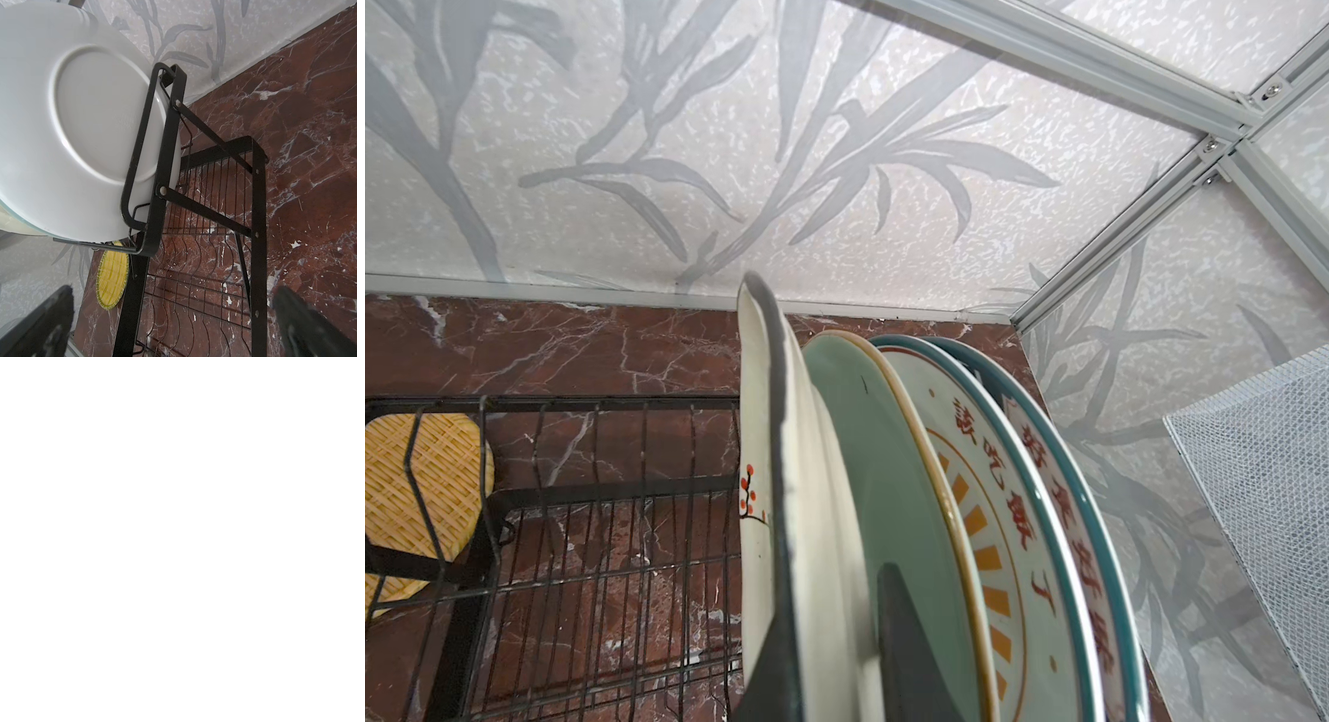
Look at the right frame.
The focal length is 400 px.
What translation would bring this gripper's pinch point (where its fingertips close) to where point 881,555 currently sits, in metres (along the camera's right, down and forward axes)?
(0.009, 0.006, 0.030)

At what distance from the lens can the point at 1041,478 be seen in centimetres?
12.5

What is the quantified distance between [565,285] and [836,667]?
57.5 centimetres

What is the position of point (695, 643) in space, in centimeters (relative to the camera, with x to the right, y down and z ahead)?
(-14.2, 25.0, 38.2)

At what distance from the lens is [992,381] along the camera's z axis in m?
0.145

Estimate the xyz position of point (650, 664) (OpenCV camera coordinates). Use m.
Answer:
(-0.175, 0.254, 0.365)

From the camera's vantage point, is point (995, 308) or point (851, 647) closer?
point (851, 647)

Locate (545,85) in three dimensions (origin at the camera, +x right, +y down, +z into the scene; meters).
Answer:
(-0.249, -0.213, 0.336)

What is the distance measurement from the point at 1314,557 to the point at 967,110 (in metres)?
0.576

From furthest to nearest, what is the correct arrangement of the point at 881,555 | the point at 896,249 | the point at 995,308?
the point at 995,308, the point at 896,249, the point at 881,555

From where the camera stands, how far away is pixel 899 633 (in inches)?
2.83

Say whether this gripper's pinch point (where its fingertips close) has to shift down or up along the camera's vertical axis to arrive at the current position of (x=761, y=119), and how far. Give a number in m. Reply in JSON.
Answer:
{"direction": "up", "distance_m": 0.269}

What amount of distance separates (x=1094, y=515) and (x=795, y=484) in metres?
0.088

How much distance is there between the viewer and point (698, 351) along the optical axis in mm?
518

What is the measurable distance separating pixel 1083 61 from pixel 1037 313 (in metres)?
0.445

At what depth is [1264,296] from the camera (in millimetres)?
468

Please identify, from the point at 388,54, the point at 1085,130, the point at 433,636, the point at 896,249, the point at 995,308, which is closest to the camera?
the point at 388,54

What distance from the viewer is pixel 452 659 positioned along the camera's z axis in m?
0.292

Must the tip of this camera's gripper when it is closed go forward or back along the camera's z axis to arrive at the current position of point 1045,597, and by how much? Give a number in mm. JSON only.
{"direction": "forward", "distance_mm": 20}

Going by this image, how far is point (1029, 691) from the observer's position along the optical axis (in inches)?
4.92

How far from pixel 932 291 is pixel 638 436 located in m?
0.476

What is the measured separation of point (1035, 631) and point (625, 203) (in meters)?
0.497

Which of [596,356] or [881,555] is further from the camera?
[596,356]

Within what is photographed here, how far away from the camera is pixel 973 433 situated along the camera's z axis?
0.144 m

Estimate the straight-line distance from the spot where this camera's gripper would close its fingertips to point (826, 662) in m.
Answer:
0.027

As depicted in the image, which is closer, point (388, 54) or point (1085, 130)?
point (388, 54)

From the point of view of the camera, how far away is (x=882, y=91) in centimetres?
39.1
